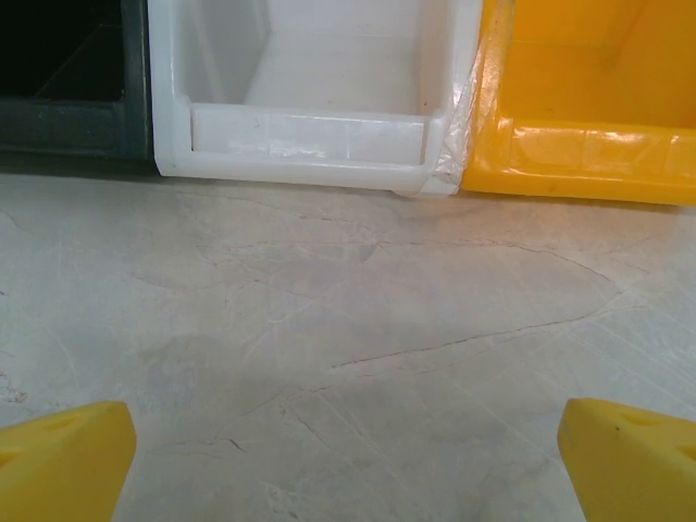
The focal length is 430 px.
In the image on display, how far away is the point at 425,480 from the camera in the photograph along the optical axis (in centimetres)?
12.9

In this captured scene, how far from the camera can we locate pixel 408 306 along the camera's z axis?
16.5 centimetres

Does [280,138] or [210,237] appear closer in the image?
[280,138]

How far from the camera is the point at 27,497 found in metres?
0.064

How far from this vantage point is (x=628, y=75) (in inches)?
9.90

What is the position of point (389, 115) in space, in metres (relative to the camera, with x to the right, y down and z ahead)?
(0.018, -0.056, 0.163)

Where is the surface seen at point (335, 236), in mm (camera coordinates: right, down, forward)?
(-3, -11, 186)

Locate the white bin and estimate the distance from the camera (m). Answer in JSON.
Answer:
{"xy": [305, 136], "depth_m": 0.165}

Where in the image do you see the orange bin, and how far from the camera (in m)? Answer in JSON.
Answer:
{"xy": [587, 163], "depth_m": 0.162}

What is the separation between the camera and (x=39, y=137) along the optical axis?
17.4 cm

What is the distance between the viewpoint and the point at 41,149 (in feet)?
0.575

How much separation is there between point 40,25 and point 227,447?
0.927ft

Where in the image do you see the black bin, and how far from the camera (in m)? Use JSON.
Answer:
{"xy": [65, 131], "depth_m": 0.172}

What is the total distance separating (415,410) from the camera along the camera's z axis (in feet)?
0.464

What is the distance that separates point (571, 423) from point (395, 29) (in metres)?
0.289

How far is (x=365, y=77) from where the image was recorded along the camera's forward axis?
261 mm

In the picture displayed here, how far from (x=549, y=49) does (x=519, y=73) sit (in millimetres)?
40

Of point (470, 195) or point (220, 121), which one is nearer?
point (220, 121)

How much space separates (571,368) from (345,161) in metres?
0.112

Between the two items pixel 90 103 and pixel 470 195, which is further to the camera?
pixel 470 195
